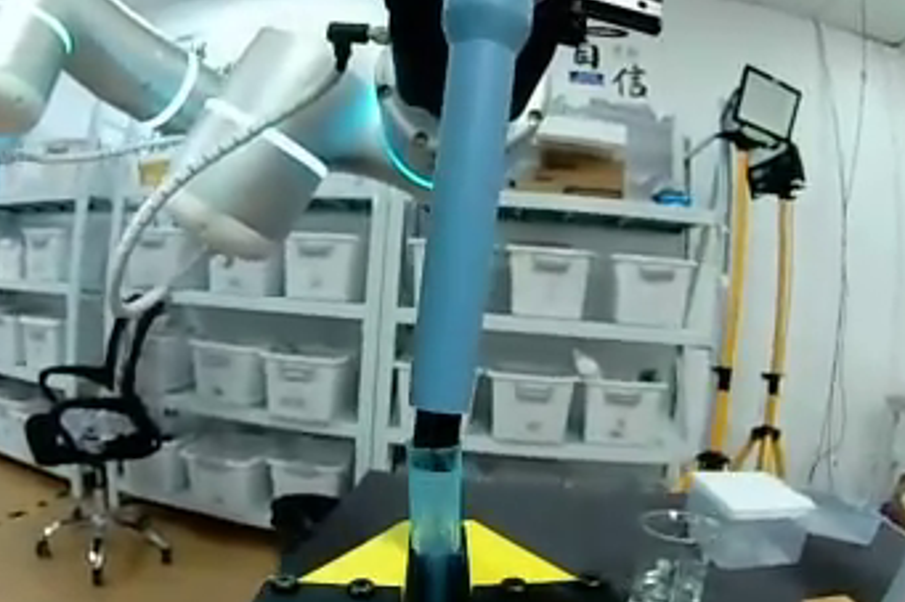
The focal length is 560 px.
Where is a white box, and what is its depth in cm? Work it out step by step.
Position in the image: (319, 266)
Edge pixels: (284, 263), (364, 269)
Apparent span = √((364 − 284)² + (269 − 263)²) = 80 px
Real span ≈ 29.2 cm
Distance = focal length × real span ÷ apparent span = 560 × 29.2 ÷ 80 = 204.4 cm
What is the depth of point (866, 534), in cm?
44.1
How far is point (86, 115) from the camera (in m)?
2.572
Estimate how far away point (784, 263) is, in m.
1.793
